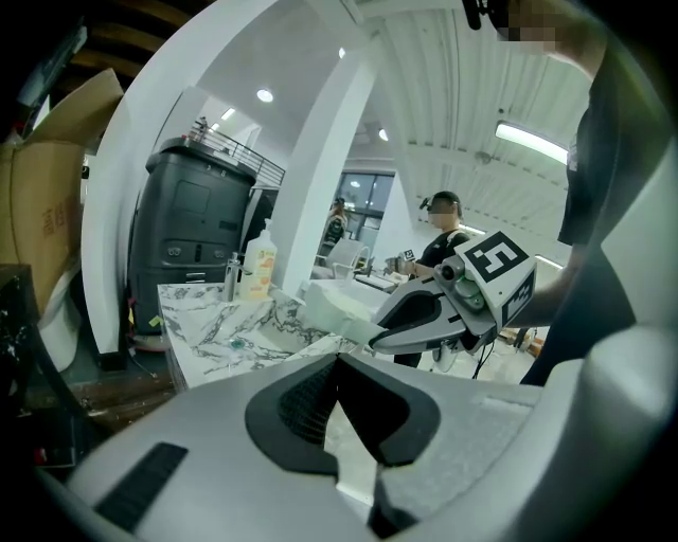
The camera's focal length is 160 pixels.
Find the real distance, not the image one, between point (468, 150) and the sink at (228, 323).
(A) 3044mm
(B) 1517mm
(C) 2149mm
A
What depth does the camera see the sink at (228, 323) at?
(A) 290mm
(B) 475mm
B
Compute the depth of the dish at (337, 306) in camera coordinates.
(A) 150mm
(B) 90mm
A
